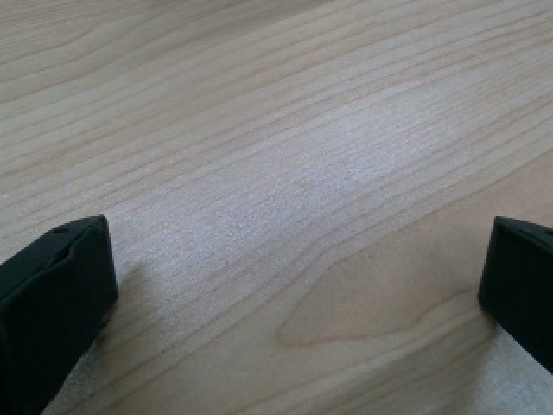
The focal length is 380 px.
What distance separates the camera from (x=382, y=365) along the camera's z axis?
0.090 meters

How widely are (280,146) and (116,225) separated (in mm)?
54

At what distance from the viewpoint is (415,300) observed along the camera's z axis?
9.8 cm

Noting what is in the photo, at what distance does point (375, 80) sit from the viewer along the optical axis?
0.132 meters

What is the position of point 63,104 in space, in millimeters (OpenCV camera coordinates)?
(-71, -34, 121)

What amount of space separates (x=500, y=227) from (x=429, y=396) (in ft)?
0.137

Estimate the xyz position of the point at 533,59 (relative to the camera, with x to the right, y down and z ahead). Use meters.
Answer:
(0.093, -0.053, 0.139)

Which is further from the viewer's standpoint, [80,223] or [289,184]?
[289,184]

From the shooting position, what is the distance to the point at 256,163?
11.4 cm

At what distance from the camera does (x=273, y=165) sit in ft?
0.375

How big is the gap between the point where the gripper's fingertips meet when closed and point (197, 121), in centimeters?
4.7

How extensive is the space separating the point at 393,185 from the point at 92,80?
106mm

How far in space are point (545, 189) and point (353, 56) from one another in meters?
0.075

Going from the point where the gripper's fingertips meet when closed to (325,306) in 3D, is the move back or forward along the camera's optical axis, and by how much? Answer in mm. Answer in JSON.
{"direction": "back", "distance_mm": 18}

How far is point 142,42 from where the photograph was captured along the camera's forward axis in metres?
0.136

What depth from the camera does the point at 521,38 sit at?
14.4 centimetres

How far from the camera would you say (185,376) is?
87 mm

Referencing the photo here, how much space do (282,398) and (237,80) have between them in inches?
3.90

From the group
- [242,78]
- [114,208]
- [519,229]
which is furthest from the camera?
[242,78]

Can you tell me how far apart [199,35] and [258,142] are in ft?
0.176

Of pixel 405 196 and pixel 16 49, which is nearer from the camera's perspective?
pixel 405 196

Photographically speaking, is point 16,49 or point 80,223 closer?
point 80,223

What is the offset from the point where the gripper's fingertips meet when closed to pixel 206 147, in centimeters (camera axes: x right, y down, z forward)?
(-2.6, -2.6, 0.2)

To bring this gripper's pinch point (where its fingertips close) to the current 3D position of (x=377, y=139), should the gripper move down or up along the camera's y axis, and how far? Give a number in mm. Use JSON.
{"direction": "up", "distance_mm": 29}

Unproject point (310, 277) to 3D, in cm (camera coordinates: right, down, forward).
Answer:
(0.9, 1.8, 9.9)

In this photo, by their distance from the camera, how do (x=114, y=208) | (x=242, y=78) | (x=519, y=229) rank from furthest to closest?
(x=242, y=78) > (x=114, y=208) > (x=519, y=229)

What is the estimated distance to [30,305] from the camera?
57 mm
